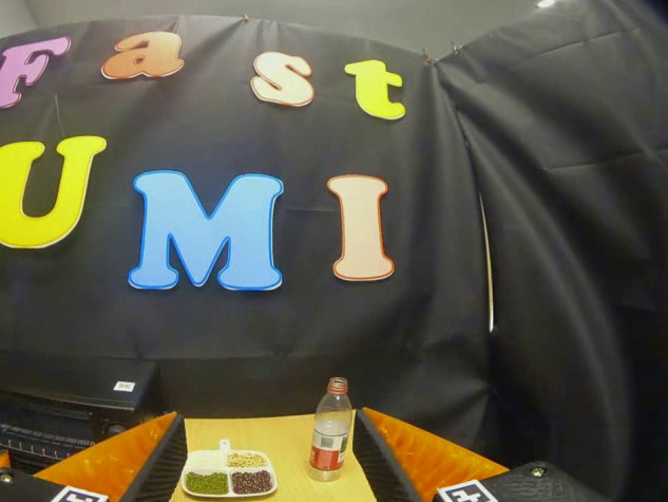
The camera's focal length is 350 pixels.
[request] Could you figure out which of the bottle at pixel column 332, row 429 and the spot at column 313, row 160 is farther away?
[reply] the spot at column 313, row 160
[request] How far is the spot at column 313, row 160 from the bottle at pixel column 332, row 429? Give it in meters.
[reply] approx. 0.677 m
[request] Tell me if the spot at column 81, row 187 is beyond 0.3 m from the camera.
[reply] yes
